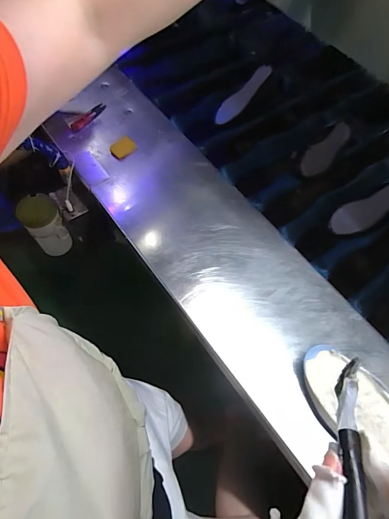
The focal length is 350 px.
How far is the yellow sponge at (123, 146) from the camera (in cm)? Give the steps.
Edge pixels: (112, 155), (133, 141)
Actual size across the line of sight ~ 5.4 cm
Size in the image = sqrt((133 - 112)**2 + (155 - 141)**2) = 25 px
Depth = focal length * actual size / size in the image = 350 * 5.4 / 25 = 75.6 cm
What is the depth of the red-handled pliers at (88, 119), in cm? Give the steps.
Edge pixels: (71, 129), (105, 105)
Actual size across the line of sight ~ 9.5 cm
Size in the image = sqrt((105 - 71)**2 + (129 - 105)**2) = 42 px
Depth = focal length * actual size / size in the image = 350 * 9.5 / 42 = 79.2 cm
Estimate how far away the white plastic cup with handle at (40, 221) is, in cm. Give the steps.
Edge pixels: (24, 197), (68, 252)
Actual size across the line of sight ~ 15.2 cm
Size in the image = sqrt((68 - 24)**2 + (252 - 197)**2) = 70 px
Depth = focal length * actual size / size in the image = 350 * 15.2 / 70 = 76.0 cm
